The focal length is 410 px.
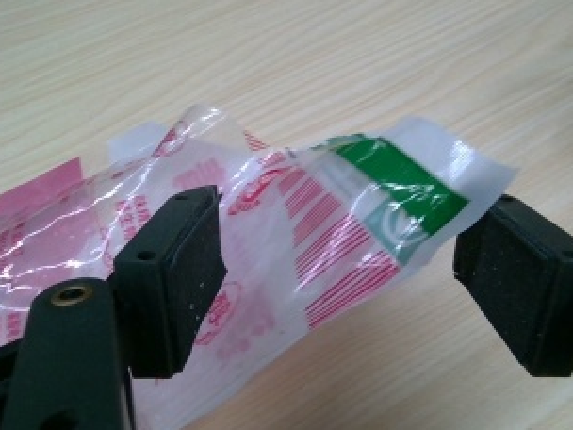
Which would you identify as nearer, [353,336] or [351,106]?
[353,336]

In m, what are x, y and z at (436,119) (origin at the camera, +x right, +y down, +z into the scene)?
(0.080, -0.051, 0.212)

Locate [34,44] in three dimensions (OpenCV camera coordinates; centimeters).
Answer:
(-18.9, -12.9, 32.0)

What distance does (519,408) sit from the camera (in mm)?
133

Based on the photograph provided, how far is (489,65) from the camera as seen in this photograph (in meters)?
0.23

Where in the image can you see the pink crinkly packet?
(291, 215)

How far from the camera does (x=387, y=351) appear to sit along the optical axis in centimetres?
15.1

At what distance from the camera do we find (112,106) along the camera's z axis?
0.856 feet

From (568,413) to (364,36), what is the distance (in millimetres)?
230

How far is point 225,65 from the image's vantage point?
0.27 m

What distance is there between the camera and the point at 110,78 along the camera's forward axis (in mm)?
279

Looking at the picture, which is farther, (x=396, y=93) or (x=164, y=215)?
(x=396, y=93)

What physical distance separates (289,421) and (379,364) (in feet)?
0.12

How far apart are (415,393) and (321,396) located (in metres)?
0.03

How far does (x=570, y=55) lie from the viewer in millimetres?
226

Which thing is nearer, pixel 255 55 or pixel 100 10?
pixel 255 55

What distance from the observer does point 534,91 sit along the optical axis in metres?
0.21

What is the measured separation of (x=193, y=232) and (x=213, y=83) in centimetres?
19.7
